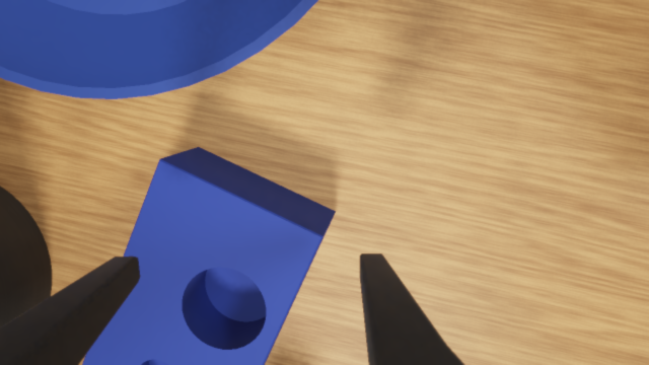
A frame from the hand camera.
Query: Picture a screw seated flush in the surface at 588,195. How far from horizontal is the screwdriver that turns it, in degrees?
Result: Around 90°
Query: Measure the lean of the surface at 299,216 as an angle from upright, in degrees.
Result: Around 0°
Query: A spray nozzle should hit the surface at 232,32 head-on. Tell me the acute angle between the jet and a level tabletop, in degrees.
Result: Around 60°
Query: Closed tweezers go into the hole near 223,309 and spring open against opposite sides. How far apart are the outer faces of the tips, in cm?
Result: Around 3 centimeters
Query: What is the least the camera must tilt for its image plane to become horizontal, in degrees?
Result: Around 13°
